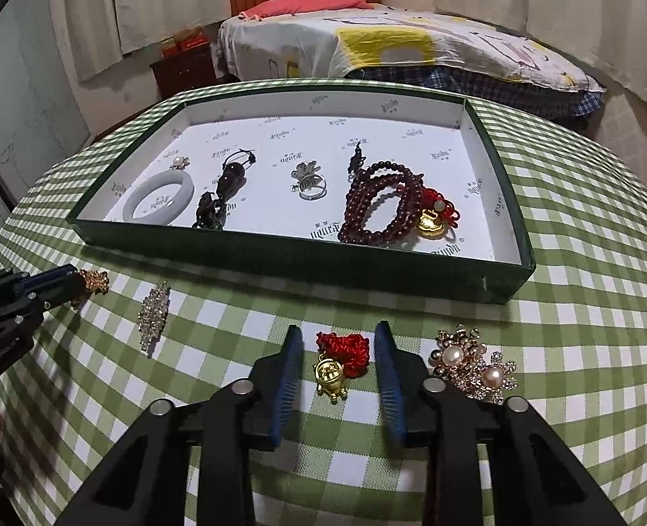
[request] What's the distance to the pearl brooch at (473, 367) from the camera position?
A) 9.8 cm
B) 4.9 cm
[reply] A
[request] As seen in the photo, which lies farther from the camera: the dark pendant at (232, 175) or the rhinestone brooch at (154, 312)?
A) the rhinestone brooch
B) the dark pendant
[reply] B
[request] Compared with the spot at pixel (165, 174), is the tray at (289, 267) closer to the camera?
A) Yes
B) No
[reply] A
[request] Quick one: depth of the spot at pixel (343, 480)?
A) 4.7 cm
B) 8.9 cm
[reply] B
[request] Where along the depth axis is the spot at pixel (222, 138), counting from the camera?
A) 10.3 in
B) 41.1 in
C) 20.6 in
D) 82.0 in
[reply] A
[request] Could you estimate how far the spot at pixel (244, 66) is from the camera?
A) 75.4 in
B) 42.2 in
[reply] B
